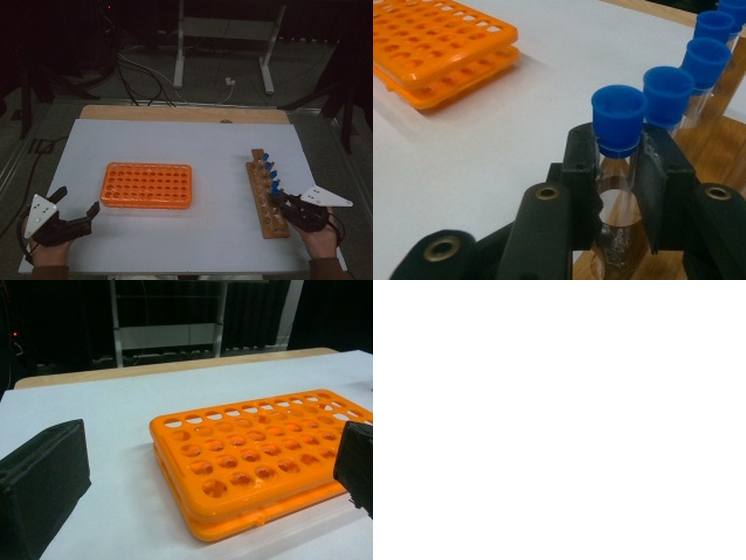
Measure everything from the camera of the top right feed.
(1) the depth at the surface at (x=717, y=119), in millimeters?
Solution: 135 mm
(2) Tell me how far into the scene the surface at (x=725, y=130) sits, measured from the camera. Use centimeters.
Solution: 22.1 cm
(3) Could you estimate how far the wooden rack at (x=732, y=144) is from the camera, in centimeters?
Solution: 21.2 cm
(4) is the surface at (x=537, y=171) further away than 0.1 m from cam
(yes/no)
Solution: yes
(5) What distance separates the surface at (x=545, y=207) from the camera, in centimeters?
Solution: 6.6 cm
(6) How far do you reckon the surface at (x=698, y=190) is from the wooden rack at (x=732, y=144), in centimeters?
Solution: 17.4 cm
